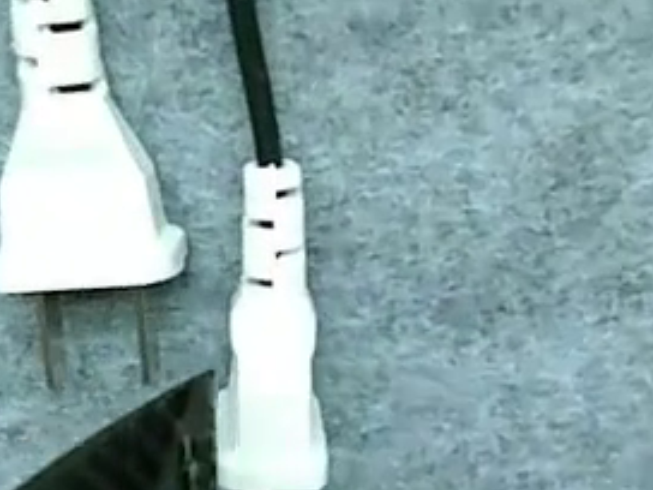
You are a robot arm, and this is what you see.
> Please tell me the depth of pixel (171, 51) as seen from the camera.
Close to 14.0 cm.
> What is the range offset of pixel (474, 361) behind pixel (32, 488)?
by 4.9 cm
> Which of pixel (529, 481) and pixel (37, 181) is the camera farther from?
Pixel (529, 481) is the farther one.
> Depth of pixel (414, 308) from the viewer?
It's about 15.3 cm away.
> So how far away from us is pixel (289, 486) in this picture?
It's 14.7 cm away.
